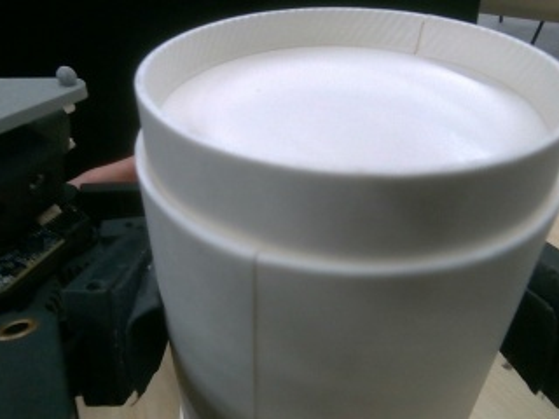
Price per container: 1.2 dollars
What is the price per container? 1.2 dollars
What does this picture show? A large white cylindrical container with a recessed white top sits between the dark jaws of a gripper, above a light wood-coloured surface.
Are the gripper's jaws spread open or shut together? Spread open, around the container
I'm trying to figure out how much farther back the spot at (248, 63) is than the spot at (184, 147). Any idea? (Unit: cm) The depth of the spot at (248, 63) exceeds that of the spot at (184, 147) by 3.7 cm.
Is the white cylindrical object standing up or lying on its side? Standing up
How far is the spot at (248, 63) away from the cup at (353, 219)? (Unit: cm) Going straight from the spot at (248, 63) to the cup at (353, 219) covers 5.5 cm.
